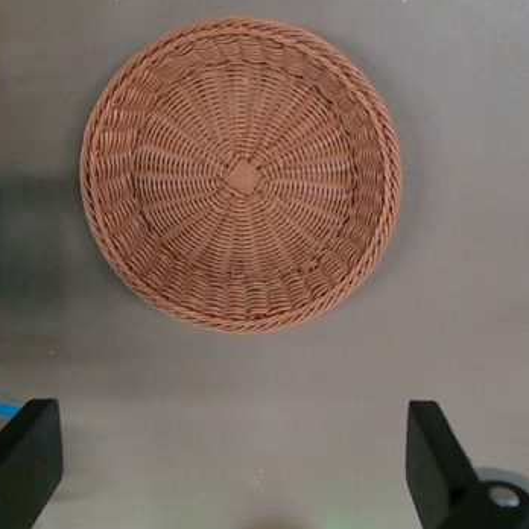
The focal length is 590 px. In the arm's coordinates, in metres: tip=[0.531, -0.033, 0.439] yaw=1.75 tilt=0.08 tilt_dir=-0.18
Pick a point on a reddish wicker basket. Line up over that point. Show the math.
Reddish wicker basket: pixel (242, 175)
Where the gripper would land: (279, 171)
Offset right in the picture ~ -0.036 m
Offset up in the picture ~ -0.004 m
Picture right, in the arm's axes = (cos(yaw), sin(yaw)) = (cos(1.75), sin(1.75)) = (-0.178, 0.984)
Picture up, in the arm's axes = (-sin(yaw), cos(yaw)) = (-0.984, -0.178)
Move = offset right * picture right + offset up * picture up = -0.036 * (-0.178, 0.984) + (-0.004) * (-0.984, -0.178) = (0.010, -0.035) m
Target = tip + move = (0.531, -0.033) + (0.010, -0.035) = (0.541, -0.068) m
Length of the move = sqrt(0.010**2 + (-0.035)**2) = 0.036 m
Lined up already (within 0.02 m)? 0.036 >= 0.02, so no
